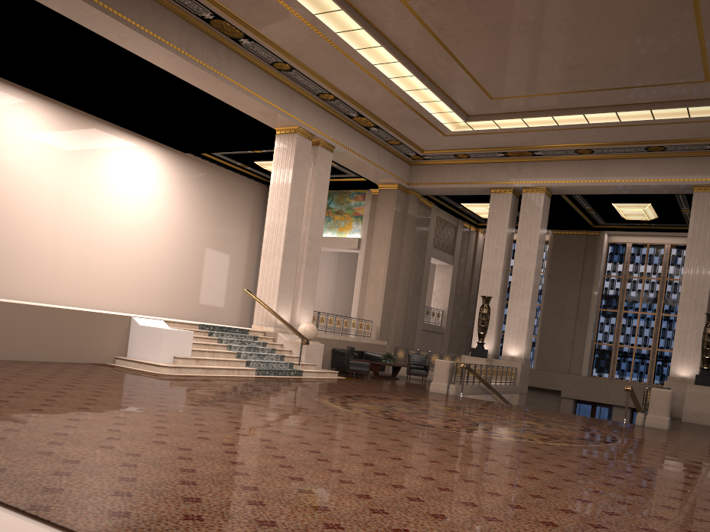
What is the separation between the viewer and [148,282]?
21128 mm

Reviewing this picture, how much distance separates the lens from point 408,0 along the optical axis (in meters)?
13.3

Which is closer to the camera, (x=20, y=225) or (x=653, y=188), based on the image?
(x=20, y=225)

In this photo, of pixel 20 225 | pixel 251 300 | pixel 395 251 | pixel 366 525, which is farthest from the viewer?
pixel 251 300

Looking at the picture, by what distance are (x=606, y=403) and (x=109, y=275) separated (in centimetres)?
1853

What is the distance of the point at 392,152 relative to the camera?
22.3m

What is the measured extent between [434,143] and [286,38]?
24.1ft

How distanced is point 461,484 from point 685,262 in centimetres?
1586

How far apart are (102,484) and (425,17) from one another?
1196 cm

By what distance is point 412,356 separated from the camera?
2121 centimetres

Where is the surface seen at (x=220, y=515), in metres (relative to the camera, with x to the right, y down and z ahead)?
(-0.75, 1.39, 3.62)

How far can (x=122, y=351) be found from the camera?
13113mm

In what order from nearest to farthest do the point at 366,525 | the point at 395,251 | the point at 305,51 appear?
the point at 366,525, the point at 305,51, the point at 395,251

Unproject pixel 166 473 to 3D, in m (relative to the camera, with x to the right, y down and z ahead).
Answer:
(-1.29, 1.41, 4.45)

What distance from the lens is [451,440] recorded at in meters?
7.90

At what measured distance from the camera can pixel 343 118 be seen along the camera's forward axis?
774 inches

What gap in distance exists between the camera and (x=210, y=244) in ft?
77.1

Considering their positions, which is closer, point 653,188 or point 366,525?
point 366,525

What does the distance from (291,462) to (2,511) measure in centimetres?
246

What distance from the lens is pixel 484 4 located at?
42.8 ft

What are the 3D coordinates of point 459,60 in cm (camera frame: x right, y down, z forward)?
(229, -449, 1555)

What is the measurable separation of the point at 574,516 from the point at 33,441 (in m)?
4.05

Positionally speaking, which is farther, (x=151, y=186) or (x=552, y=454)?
(x=151, y=186)
